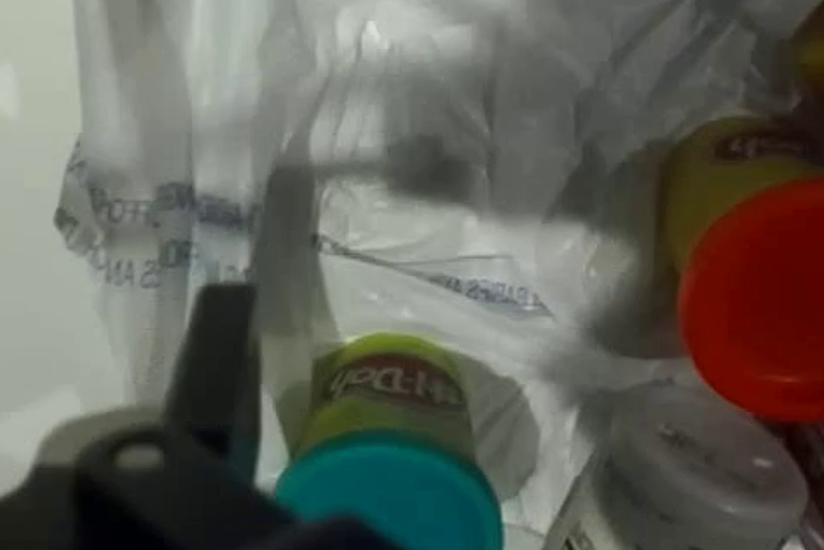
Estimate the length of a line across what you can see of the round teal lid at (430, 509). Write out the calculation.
Physical size ≈ 4.7 cm
Edge pixels: (304, 454), (502, 541)
Size in the image = √((502 − 304)² + (541 − 454)²) = 216 px
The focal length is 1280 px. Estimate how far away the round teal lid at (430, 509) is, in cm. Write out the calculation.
Depth = focal length × physical size ÷ size in the image = 1280 × 4.7 ÷ 216 = 27.9 cm
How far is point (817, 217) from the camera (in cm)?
24.0
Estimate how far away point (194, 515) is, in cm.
10.6
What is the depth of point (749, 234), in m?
0.241
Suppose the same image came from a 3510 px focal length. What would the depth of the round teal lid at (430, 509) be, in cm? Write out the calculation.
Depth = focal length × physical size ÷ size in the image = 3510 × 4.7 ÷ 216 = 76.4 cm
